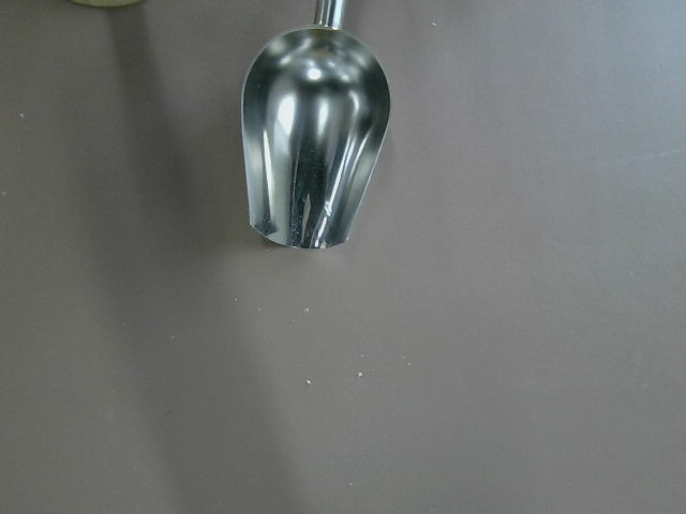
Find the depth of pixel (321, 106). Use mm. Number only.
333
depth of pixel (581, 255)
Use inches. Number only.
14.8
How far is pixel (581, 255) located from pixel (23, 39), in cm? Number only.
43.5
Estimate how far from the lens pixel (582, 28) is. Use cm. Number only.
36.1
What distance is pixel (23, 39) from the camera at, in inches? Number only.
13.7
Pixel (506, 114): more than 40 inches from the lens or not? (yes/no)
No
